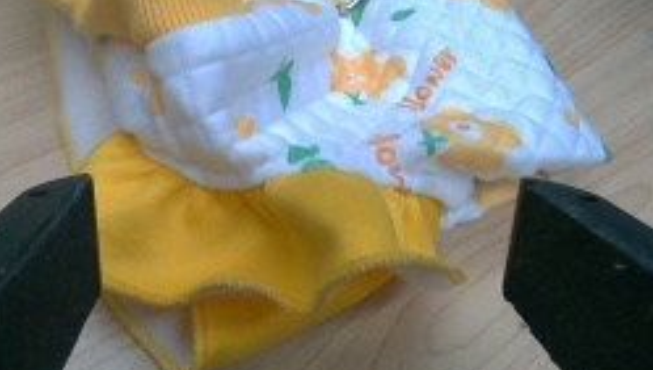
[request] what is distance of the yellow frill near x=258, y=245 to the camera
Answer in a sentence.
[reply] The camera is separated from the yellow frill near x=258, y=245 by 5.4 inches.
[request] what is distance of pixel x=87, y=187 to the camera
Answer in a sentence.
[reply] The camera is separated from pixel x=87, y=187 by 3.5 inches.
[request] what is distance of pixel x=250, y=350 to the camera
Answer in a sentence.
[reply] The camera is separated from pixel x=250, y=350 by 5.6 inches.
[request] what is distance of pixel x=38, y=61 to the camera
Answer in a sentence.
[reply] The camera is separated from pixel x=38, y=61 by 7.3 inches.
